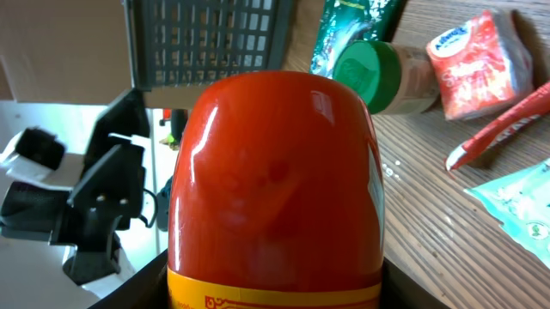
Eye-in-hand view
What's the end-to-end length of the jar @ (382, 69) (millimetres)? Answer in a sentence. Measured along its longest side, the jar @ (382, 69) is about 89 millimeters.
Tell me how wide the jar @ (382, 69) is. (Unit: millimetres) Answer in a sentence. The width across the jar @ (382, 69) works out to 61 millimeters.
